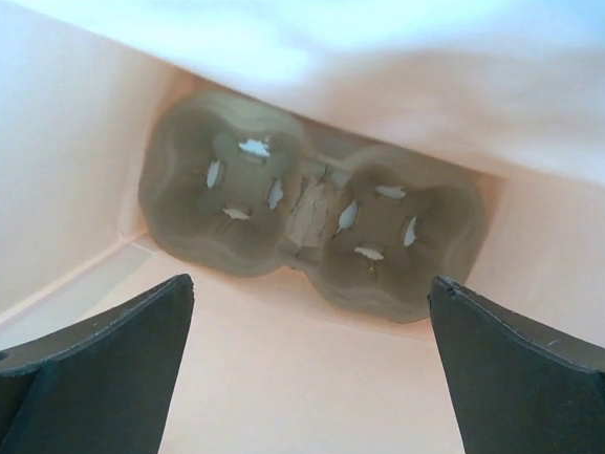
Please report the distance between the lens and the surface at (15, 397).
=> The depth is 6.2 centimetres.
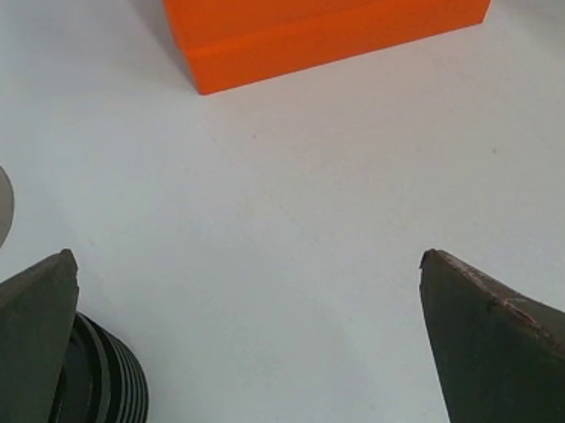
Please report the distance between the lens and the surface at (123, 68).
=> The depth is 43.2 centimetres.
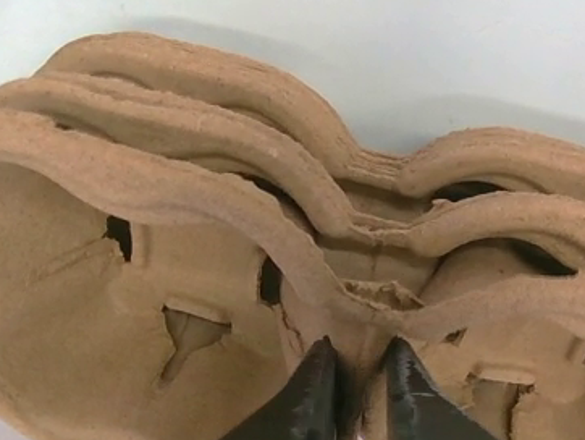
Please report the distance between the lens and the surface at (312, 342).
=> The depth is 14.7 centimetres.
